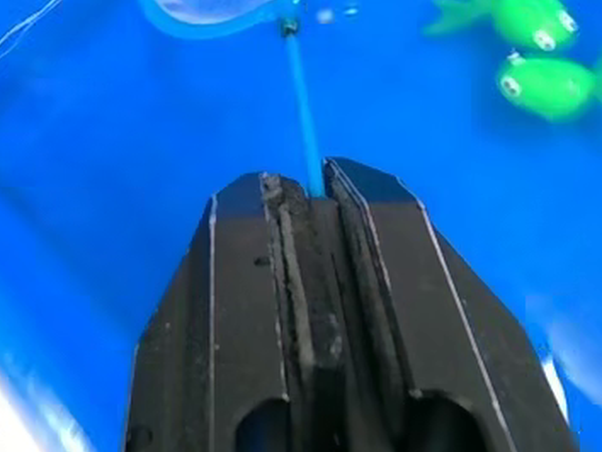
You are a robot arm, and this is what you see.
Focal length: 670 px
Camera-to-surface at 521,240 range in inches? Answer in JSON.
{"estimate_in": 7.0}

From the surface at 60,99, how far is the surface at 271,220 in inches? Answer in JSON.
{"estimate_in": 6.4}

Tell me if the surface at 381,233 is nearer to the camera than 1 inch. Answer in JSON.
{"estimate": false}

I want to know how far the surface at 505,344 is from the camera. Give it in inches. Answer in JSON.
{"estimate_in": 2.5}

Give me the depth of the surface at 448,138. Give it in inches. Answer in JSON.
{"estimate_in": 7.4}

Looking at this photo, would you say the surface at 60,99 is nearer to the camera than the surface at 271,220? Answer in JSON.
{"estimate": false}

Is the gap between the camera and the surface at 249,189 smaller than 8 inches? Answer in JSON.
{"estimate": true}

